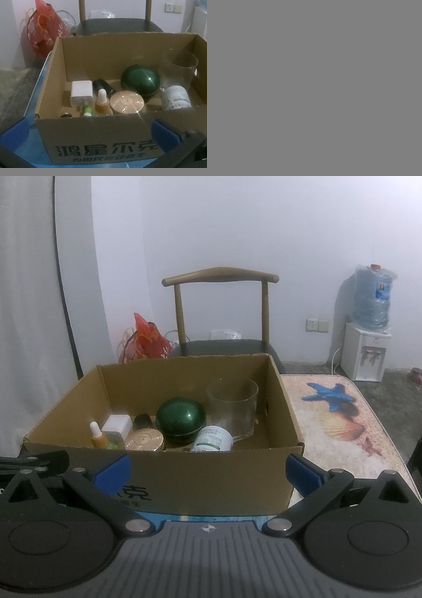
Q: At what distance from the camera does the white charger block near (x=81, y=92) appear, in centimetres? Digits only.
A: 35.4
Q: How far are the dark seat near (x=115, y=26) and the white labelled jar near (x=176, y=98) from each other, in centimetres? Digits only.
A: 62.7
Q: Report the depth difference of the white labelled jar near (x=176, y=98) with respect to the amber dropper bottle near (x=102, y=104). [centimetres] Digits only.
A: 5.1
